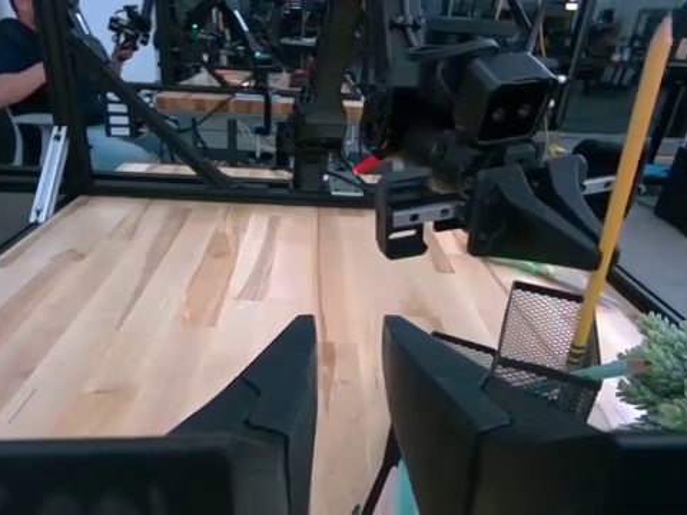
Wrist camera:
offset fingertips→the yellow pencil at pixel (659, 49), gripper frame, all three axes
Should be 5.0 in to the right, 2.7 in up and 4.3 in forward.

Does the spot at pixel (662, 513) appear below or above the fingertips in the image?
In the image, the spot at pixel (662, 513) is below the fingertips.

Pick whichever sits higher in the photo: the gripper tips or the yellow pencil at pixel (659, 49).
The yellow pencil at pixel (659, 49) is higher in the photo.

